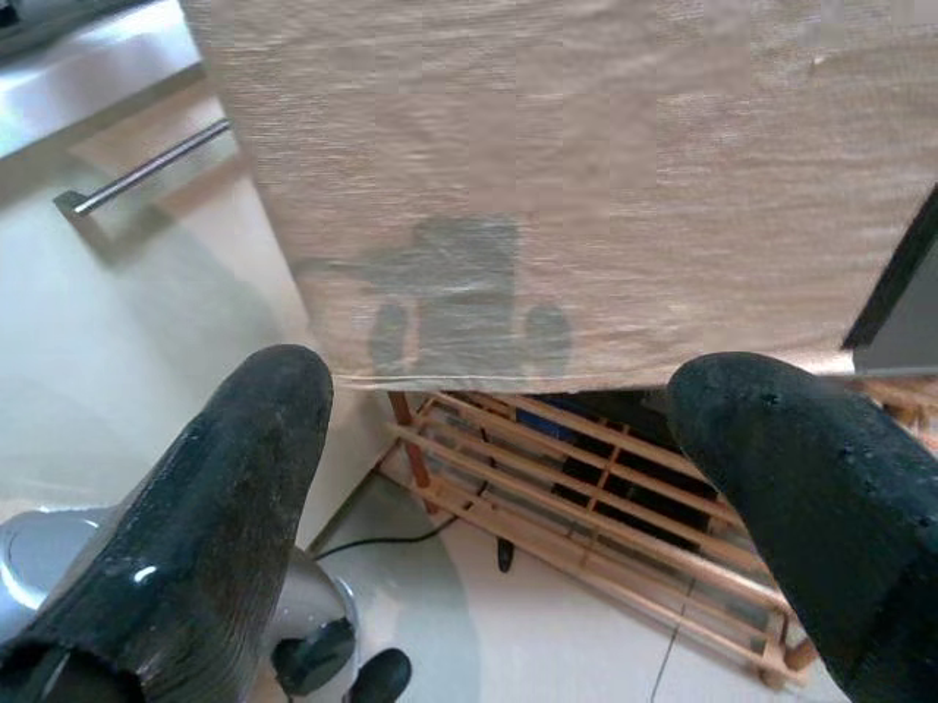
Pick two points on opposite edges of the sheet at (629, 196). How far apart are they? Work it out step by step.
Physical span ≈ 30.0 cm
Edge pixels: (261, 196), (928, 196)
Span in pixels = 928 - 261 = 667 px
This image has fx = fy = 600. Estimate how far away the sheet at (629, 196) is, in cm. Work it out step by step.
Depth = focal length × physical span / span in pixels = 600 × 30.0 / 667 = 27.0 cm
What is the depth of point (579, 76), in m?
0.23
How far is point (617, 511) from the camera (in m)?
0.78
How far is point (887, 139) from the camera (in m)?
0.23
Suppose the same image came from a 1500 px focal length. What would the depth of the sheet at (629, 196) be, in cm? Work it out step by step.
Depth = focal length × physical span / span in pixels = 1500 × 30.0 / 667 = 67.5 cm
